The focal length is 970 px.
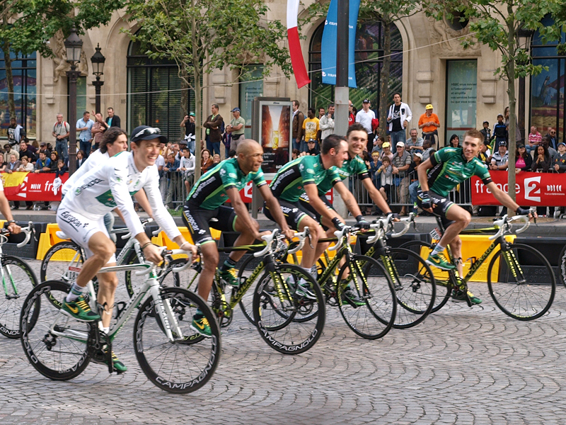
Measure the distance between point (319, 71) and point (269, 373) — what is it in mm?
24876

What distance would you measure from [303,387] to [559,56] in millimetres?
22930

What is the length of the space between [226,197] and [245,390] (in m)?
2.61

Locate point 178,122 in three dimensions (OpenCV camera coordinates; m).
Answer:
(-3.82, -3.28, 35.44)

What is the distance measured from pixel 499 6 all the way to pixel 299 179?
1983 centimetres

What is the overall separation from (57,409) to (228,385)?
4.11 feet

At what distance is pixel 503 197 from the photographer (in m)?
9.86

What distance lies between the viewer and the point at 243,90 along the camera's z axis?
109 ft

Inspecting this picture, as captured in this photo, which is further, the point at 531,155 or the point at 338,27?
the point at 531,155

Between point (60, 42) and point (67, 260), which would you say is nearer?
point (67, 260)

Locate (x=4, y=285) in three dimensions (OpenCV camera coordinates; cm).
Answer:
(-241, 64, 839)

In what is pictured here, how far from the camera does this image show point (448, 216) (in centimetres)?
998

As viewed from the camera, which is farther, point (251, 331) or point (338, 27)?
point (338, 27)

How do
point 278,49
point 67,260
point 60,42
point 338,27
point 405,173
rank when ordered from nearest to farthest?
point 67,260
point 338,27
point 405,173
point 278,49
point 60,42

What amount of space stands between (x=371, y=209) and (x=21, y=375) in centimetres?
1435

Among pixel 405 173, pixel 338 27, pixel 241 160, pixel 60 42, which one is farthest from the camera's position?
pixel 60 42

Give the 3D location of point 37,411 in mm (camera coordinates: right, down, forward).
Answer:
(-1549, 1254, 6113)

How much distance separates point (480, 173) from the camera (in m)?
10.1

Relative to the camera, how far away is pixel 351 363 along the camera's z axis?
7.59 meters

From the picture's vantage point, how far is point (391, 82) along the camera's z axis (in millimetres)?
30031

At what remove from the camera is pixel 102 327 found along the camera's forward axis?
684 cm

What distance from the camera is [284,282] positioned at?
26.2ft

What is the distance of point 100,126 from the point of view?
25141 millimetres
